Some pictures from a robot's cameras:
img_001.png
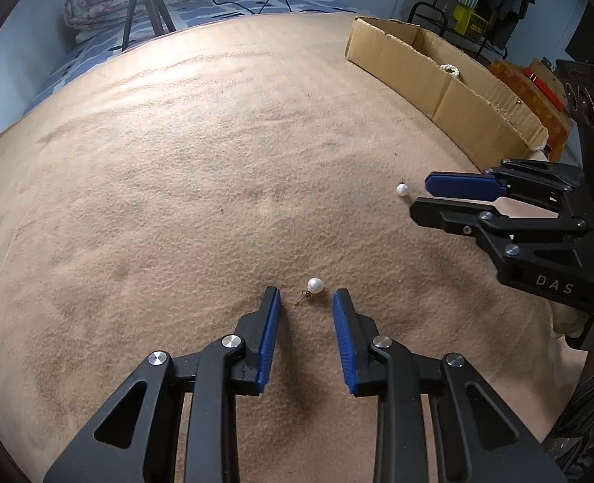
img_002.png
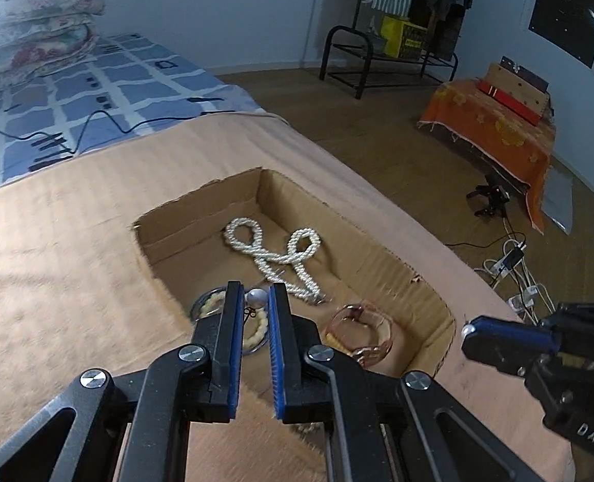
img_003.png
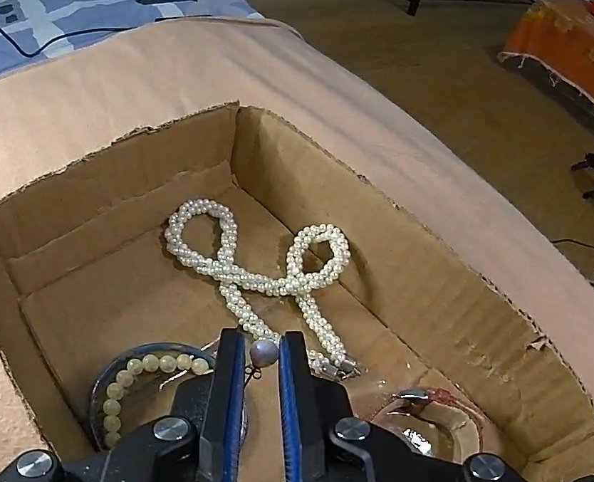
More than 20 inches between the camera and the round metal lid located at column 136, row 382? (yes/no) no
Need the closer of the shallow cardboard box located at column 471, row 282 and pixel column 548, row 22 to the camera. shallow cardboard box located at column 471, row 282
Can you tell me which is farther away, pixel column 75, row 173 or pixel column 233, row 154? pixel column 233, row 154
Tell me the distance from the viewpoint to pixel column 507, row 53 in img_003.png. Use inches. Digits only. 52.4
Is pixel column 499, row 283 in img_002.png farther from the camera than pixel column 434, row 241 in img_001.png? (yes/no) yes
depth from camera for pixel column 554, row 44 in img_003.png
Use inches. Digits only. 46.6
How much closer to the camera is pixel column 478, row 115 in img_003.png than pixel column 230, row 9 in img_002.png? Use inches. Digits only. 9.5
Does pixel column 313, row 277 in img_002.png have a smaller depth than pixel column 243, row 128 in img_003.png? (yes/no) no
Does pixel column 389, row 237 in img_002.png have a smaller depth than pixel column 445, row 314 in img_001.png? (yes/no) no
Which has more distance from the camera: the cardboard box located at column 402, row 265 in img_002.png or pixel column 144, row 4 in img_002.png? pixel column 144, row 4 in img_002.png
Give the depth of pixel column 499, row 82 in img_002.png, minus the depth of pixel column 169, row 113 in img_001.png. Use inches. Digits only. 46.0
